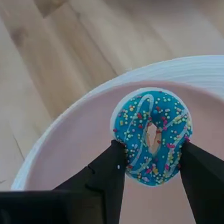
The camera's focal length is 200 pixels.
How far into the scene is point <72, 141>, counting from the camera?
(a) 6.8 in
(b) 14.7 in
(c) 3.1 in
(a)
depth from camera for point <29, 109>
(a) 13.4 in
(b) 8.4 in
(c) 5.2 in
(b)
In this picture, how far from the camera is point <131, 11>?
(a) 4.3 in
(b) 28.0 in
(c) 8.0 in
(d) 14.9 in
(c)
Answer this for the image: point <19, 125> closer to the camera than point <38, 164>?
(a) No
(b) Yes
(a)
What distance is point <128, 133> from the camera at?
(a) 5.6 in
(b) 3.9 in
(b)
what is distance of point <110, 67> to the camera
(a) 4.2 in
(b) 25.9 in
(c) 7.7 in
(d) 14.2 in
(c)
